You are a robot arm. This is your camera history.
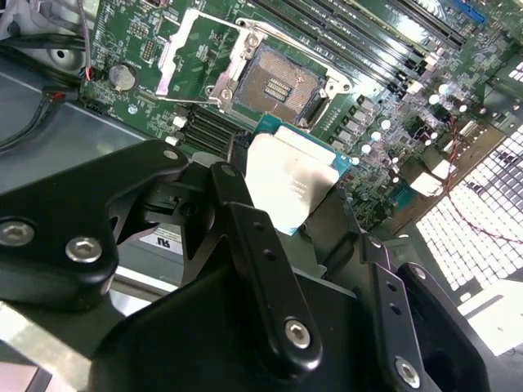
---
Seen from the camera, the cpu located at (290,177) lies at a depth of 14.7 cm.
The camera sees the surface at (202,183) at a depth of 10.9 cm.
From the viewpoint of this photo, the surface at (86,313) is 6.1 cm away.
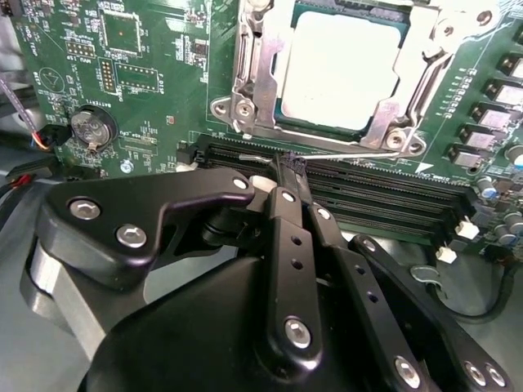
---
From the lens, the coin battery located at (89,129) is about 16.5 cm away.
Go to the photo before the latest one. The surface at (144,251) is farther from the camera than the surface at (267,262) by 12.1 cm.
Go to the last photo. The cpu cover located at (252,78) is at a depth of 13.7 cm.
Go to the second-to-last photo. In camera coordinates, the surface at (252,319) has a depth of 6.6 cm.
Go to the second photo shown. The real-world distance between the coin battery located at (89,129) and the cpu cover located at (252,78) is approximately 9.1 cm.
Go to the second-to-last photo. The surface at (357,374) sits 6.9 cm from the camera.
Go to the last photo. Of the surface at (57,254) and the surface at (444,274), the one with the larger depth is the surface at (444,274).
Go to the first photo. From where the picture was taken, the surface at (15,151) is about 20.4 cm away.
